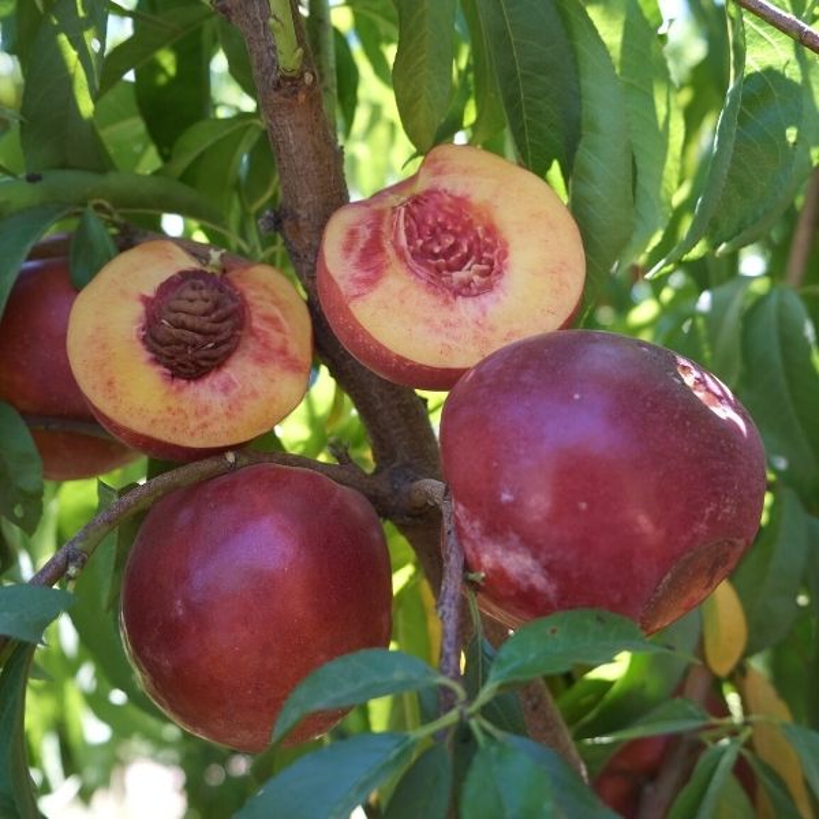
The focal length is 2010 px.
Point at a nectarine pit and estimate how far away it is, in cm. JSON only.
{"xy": [193, 322], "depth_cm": 57.3}
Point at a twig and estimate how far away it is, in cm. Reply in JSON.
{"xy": [449, 601], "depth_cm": 45.9}
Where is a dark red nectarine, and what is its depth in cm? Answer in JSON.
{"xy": [599, 478], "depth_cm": 46.1}
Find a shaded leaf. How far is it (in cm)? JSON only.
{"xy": [565, 644], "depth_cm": 43.4}
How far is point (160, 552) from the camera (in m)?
0.539
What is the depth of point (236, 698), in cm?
52.9
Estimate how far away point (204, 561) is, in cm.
52.9
